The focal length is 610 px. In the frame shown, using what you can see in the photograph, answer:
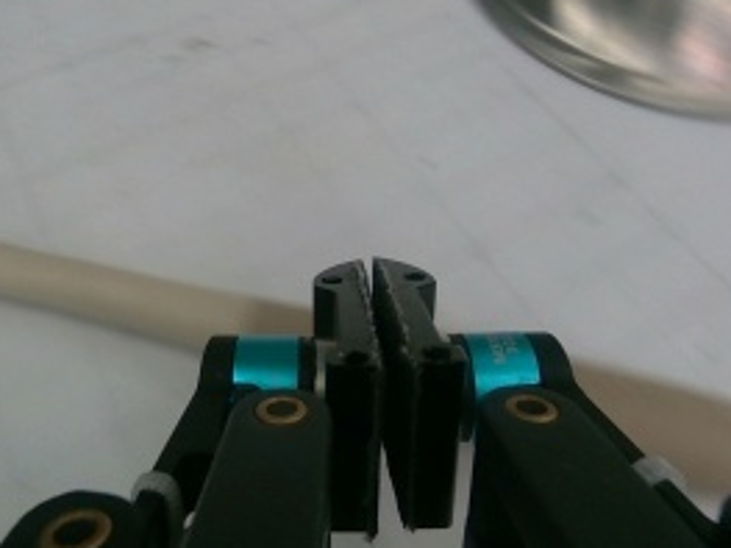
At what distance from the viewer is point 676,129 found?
0.599 feet

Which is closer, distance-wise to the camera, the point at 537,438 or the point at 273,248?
the point at 537,438

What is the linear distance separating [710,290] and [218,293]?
11.8cm

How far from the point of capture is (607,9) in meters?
0.201

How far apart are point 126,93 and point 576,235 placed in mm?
132

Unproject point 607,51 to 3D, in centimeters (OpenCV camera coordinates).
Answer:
(7.3, -6.7, 19.3)

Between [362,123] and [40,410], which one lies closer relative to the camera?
[40,410]

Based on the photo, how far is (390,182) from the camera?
0.538 feet

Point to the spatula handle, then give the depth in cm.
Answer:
(107, 293), 13.3 cm

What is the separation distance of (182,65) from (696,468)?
6.59 inches

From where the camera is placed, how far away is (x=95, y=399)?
0.411 ft

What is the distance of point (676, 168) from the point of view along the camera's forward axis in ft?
0.572

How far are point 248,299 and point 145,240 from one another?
3.4cm

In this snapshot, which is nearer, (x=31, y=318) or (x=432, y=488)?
(x=432, y=488)

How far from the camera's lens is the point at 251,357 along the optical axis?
3.10 inches

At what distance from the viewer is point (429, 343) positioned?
0.077 metres

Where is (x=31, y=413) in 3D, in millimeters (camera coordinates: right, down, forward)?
(-72, 30, 123)

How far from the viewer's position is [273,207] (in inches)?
6.16
